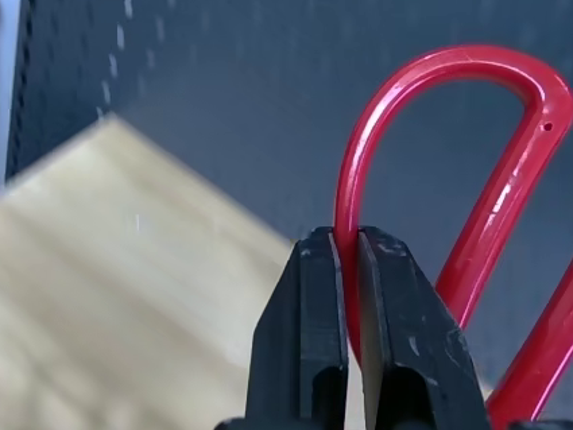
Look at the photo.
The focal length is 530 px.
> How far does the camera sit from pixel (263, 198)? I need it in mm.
374
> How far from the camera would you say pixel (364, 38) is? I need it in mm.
278
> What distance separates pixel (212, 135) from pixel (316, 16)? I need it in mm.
114
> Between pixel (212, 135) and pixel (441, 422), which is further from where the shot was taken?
pixel (212, 135)
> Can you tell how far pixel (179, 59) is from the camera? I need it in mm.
336
